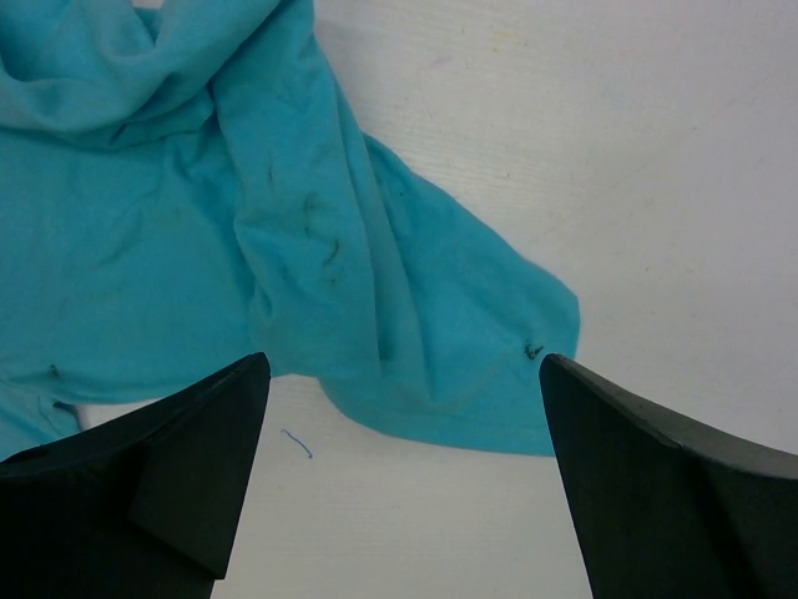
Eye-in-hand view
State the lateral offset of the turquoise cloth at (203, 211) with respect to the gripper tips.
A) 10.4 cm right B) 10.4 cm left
B
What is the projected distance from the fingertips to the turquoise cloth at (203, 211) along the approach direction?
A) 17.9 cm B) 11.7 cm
B
